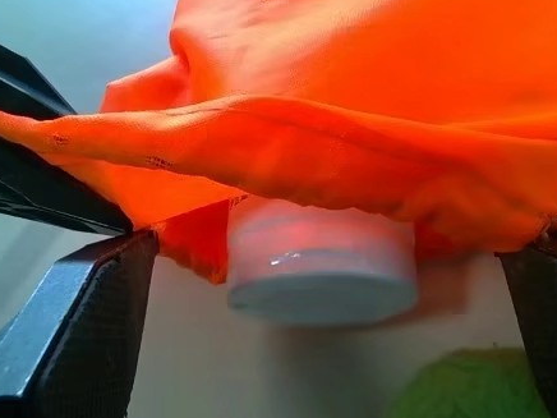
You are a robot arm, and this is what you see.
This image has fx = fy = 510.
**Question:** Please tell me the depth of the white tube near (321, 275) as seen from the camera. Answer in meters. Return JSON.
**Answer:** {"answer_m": 0.082}

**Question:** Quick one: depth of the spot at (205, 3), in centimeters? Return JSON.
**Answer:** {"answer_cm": 12.8}

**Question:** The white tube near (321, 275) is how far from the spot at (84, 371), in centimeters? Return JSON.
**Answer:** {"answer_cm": 3.8}

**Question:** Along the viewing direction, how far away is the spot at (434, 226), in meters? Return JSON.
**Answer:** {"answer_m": 0.084}

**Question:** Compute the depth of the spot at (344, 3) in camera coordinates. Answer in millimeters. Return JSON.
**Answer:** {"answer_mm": 98}

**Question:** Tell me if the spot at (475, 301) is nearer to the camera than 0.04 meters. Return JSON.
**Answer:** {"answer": false}

